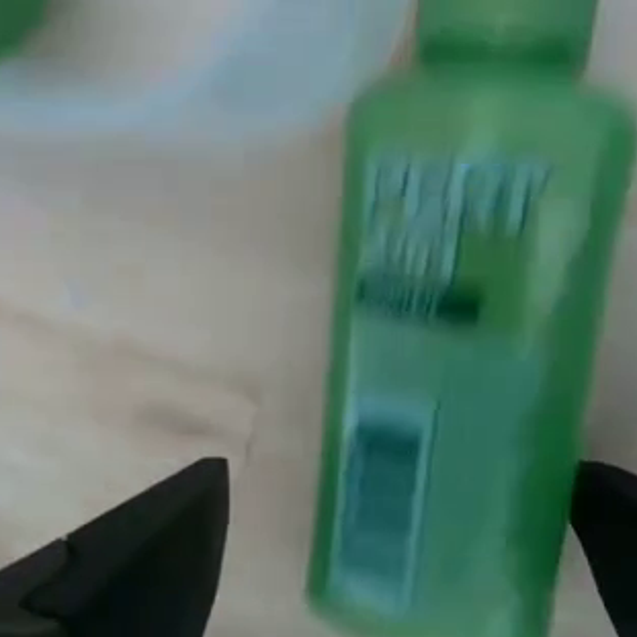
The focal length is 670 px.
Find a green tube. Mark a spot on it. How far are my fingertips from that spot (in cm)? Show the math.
Where the fingertips would meet: pixel (407, 486), depth: about 10.9 cm
Green tube: pixel (476, 369), depth: about 8.1 cm
Forward = object depth - fingertip depth = 8.1 - 10.9 = -2.8 cm
Right of the fingertips: about 0.6 cm
Down from the fingertips: about -1.9 cm
Straight-line distance = sqrt(forward^2 + right^2 + down^2) = sqrt((-2.8)^2 + 0.6^2 + (-1.9)^2) = 3.4 cm
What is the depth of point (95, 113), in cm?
11.0
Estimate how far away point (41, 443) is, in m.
0.127
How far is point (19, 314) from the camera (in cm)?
12.2
